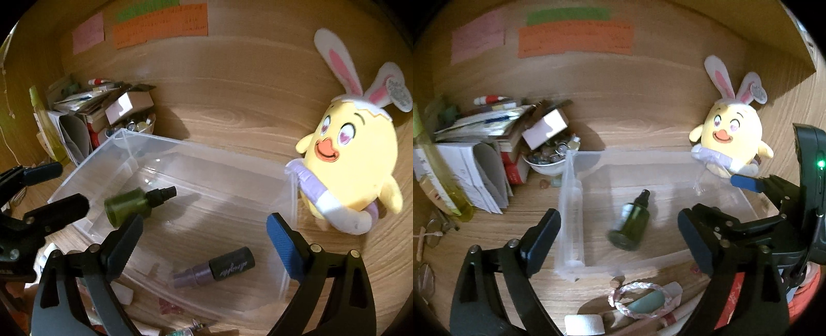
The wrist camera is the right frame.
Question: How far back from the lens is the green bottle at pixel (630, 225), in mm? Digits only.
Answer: 181

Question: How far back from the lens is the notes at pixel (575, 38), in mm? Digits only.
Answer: 198

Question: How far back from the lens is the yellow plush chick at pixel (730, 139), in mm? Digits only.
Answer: 258

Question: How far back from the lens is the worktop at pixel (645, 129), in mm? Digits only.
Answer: 353

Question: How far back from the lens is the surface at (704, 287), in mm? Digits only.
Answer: 148

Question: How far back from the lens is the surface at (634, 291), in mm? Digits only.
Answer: 149

